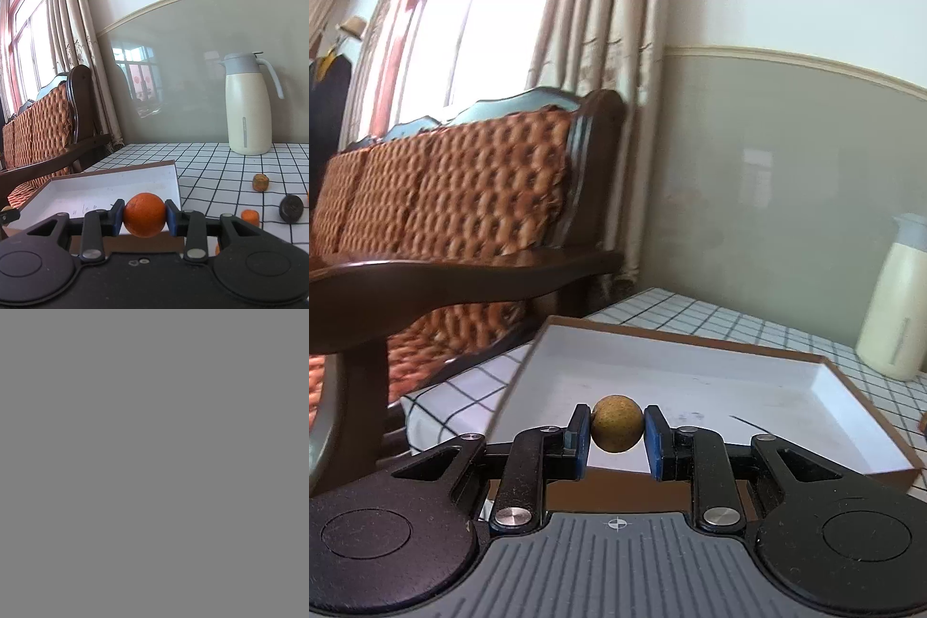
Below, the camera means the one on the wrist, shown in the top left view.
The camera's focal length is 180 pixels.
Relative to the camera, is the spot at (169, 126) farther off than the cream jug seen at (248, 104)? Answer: Yes
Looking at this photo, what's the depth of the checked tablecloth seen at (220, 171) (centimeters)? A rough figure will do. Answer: 39 centimeters
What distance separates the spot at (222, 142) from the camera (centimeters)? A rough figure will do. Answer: 59 centimeters
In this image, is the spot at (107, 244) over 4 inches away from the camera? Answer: Yes
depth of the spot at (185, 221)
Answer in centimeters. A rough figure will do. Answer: 9 centimeters
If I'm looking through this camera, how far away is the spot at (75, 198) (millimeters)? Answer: 382 millimeters
